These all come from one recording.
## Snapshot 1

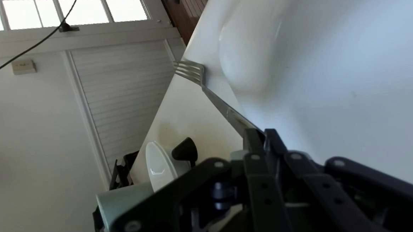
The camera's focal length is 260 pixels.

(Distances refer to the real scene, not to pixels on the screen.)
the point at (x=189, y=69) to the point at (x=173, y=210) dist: 24.7 cm
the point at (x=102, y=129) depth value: 181.9 cm
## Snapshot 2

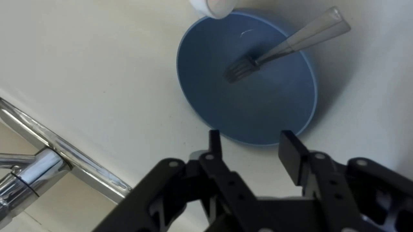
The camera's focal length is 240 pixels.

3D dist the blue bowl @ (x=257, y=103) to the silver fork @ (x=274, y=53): 7.2 cm
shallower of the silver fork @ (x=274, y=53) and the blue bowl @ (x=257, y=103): the silver fork
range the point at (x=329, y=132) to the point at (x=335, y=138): 0.8 cm
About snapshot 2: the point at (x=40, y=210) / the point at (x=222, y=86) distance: 34.4 cm
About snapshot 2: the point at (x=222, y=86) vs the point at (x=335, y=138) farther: the point at (x=222, y=86)
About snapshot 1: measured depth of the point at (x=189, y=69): 32.1 cm
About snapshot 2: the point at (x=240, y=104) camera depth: 31.9 cm
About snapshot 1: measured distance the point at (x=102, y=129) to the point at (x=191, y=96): 164.0 cm
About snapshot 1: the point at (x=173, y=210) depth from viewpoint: 9.2 cm
